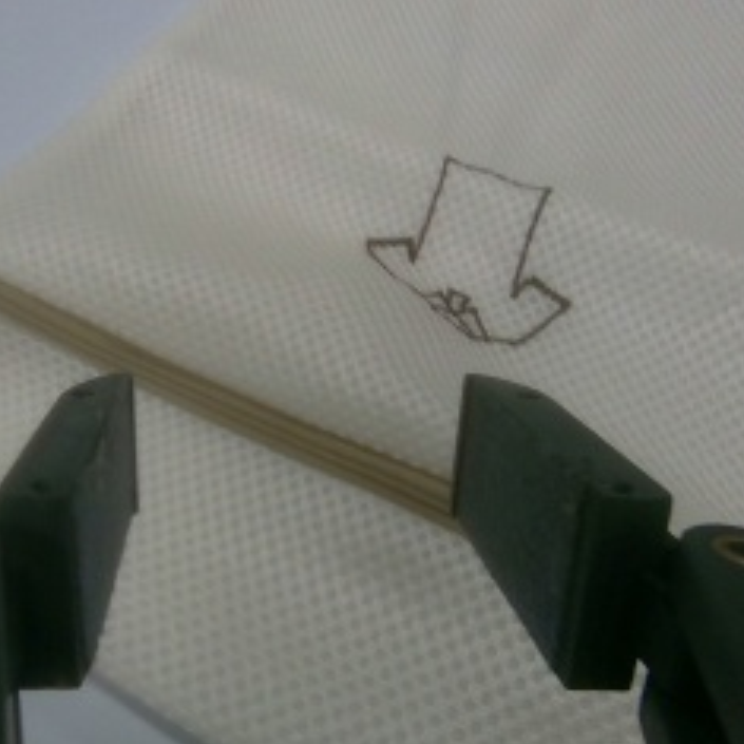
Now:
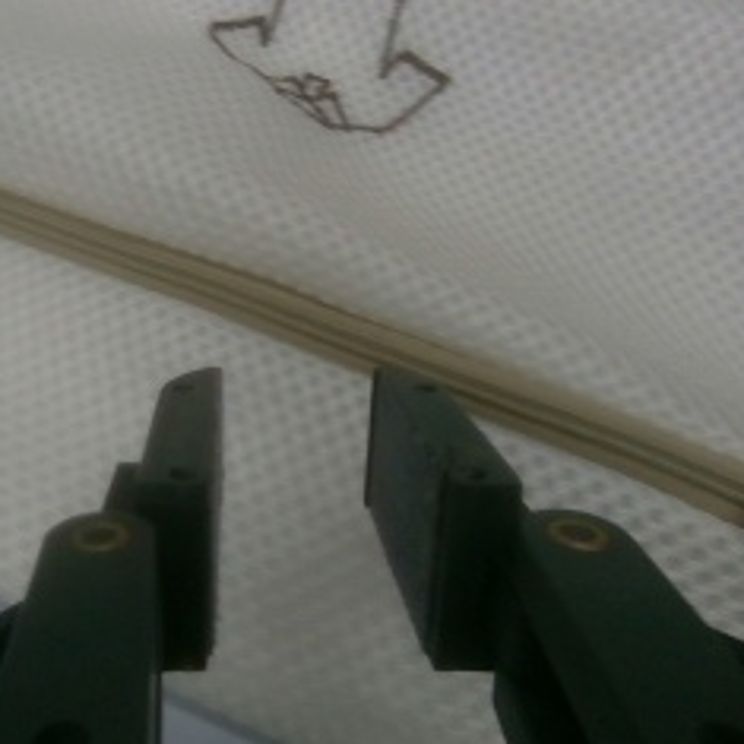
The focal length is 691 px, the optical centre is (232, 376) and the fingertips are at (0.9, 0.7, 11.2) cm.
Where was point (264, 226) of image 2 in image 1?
[403, 419]
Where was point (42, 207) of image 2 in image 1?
[211, 384]
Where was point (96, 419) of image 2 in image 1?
[237, 565]
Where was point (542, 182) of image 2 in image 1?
[655, 398]
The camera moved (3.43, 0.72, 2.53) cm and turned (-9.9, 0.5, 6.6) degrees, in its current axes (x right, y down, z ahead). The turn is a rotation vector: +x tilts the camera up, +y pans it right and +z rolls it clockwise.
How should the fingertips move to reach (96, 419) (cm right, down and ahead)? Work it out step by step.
Match in image 1: (237, 565)
Lens distortion: small
Without the rotation = (237, 565) rotated by (9.9, -0.5, -6.6) degrees = (245, 440)
Shift in x = 245 - 96 = 149 px
Pixels from centre = 245 - 232 = 13 px
Depth = (focal length · move right - pixels from centre · move ahead) / shift = (691 · 3.43 - 13 · 2.53) / 149 = (2370.13 - 32.89) / 149 = 2337.24 / 149 = 15.7 cm
Right of the camera = (x - centre x) · depth / focal length = (96 - 232) · 15.7 / 691 = -3.1 cm
Down from the camera = (y - centre y) · depth / focal length = (419 - 376) · 15.7 / 691 = 1.0 cm
Offset = (right, down, depth) - fingertips = (-3.1, 1.0, 15.7) - (0.9, 0.7, 11.2) = (-4.0, 0.3, 4.5) cm
Would closing now pinch that exact spot? no
